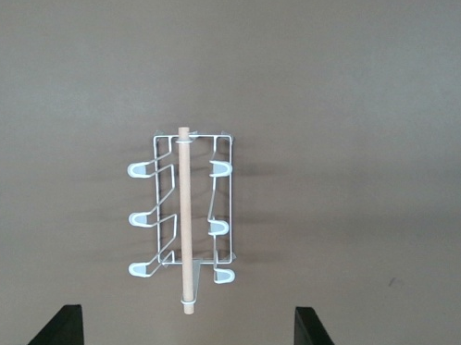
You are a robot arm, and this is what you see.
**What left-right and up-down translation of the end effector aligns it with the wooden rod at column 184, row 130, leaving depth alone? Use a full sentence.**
Relative to where the gripper currently aims, the wooden rod at column 184, row 130 lies 2.3 centimeters to the left and 11.3 centimeters up.

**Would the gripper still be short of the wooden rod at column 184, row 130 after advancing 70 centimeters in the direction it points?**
No

